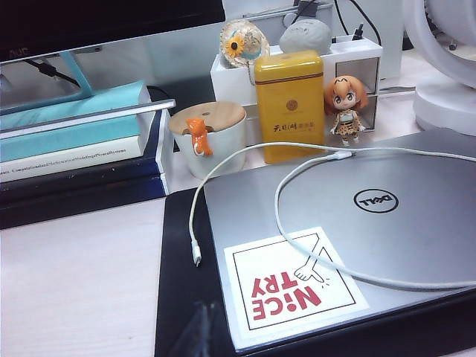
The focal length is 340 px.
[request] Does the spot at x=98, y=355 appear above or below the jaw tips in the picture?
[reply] The spot at x=98, y=355 appears below the jaw tips in the picture.
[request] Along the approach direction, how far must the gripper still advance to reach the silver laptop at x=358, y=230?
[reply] Approximately 17.2 cm.
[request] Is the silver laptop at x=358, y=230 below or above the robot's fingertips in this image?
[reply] The silver laptop at x=358, y=230 appears above the robot's fingertips in the image.
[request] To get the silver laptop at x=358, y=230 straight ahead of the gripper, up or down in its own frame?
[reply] The gripper should go down.
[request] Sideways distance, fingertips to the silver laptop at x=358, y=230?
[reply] My estimate is 10.8 cm right.
